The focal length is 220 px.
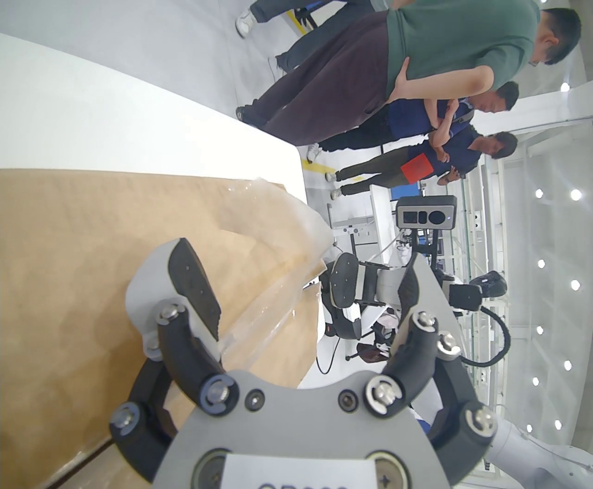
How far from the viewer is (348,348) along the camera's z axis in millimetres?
2635

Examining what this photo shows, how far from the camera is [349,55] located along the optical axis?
0.829 meters

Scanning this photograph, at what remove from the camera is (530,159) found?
4139 mm

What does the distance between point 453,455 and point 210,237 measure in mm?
164

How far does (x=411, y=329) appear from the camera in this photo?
0.079m

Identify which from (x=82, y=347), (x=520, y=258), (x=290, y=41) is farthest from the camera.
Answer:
(x=520, y=258)

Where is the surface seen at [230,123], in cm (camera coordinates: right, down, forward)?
(-13.7, -23.3, 41.7)

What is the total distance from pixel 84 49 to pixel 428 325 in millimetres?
1207

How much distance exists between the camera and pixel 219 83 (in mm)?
1209

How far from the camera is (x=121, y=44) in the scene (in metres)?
0.773

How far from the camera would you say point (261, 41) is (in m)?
1.606

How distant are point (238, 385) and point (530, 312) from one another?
649.0cm

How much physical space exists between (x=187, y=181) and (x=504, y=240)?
6.090 metres

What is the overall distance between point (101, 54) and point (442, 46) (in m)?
1.231

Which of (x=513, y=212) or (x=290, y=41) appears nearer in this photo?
(x=290, y=41)

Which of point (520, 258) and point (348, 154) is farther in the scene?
point (520, 258)

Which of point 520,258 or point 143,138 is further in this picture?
point 520,258

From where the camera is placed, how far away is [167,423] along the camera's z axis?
2.68 inches

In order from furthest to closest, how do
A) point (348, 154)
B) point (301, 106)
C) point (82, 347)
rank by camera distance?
point (348, 154) → point (301, 106) → point (82, 347)

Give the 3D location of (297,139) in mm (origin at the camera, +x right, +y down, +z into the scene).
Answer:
(-22, -533, 1105)

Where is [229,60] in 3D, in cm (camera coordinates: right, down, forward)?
(-44.1, -112.4, 129.1)

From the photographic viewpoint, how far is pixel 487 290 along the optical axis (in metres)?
1.583

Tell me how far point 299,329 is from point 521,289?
20.296 feet
